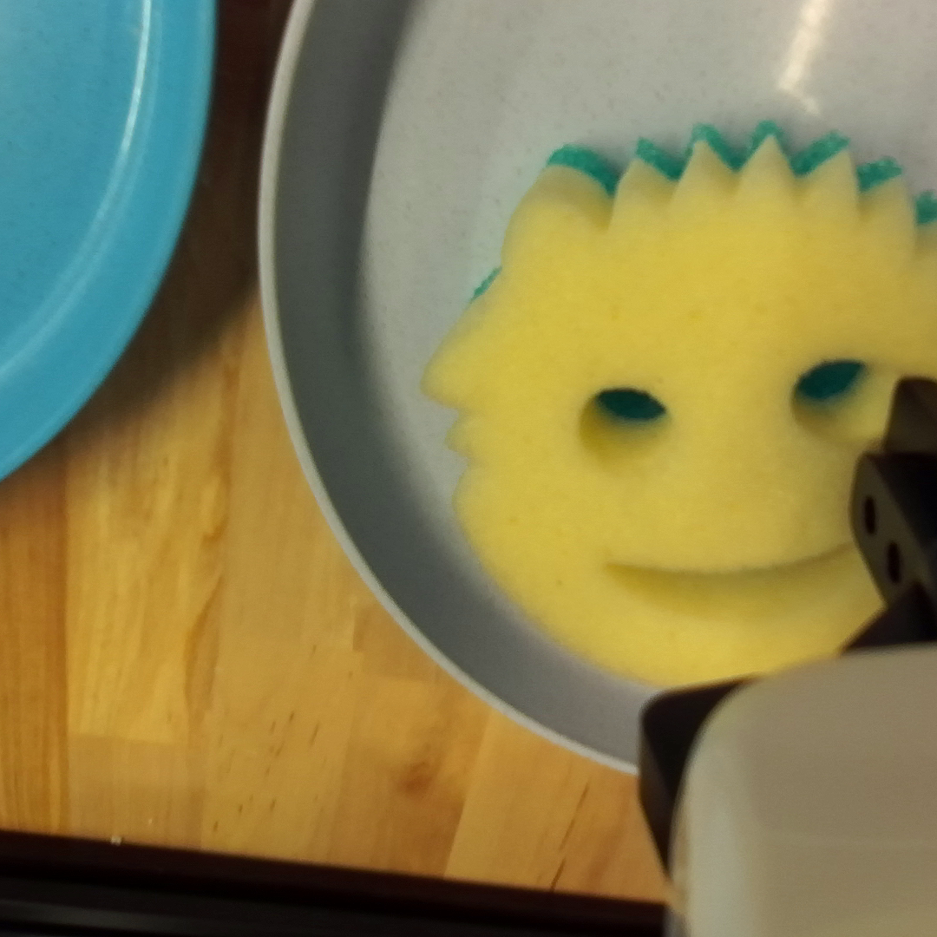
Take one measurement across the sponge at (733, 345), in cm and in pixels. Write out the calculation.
True size ≈ 9.9 cm
Edges: (559, 642), (848, 152)
Apparent size = √((848 − 559)² + (642 − 152)²) = 569 px
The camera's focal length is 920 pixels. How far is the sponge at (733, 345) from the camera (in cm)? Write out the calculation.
Distance from the camera = focal length × true size ÷ apparent size = 920 × 9.9 ÷ 569 = 16.0 cm
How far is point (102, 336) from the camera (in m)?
0.165
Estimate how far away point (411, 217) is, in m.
0.175
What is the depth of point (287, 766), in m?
0.250
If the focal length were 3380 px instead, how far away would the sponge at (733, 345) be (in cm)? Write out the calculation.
Distance from the camera = focal length × true size ÷ apparent size = 3380 × 9.9 ÷ 569 = 58.8 cm
